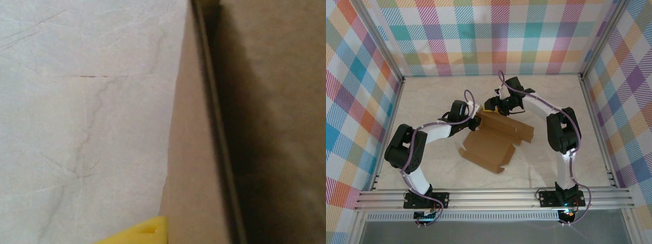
- I'm trying to figure out if the point at <47, 61> or the point at <50, 211> is closer to the camera. Which? Reply in plain English.
- The point at <50, 211>, I think.
- I'm trying to figure out if the point at <141, 191> or the point at <83, 75> is closer to the camera. Which? Reply in plain English.
- The point at <141, 191>, I think.
- Where along the depth axis is the point at <67, 201>, counting from the camera? Reply in plain English.
- The camera is 15.0 cm from the point at <67, 201>.
